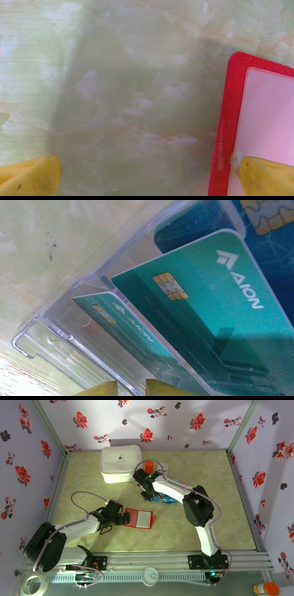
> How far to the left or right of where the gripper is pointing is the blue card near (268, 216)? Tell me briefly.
Something like 30 millimeters to the right.
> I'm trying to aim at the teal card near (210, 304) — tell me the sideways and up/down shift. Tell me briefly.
Adjust 22 millimeters to the right and 49 millimeters up.
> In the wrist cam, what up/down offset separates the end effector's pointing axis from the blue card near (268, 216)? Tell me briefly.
You need 72 millimeters up.
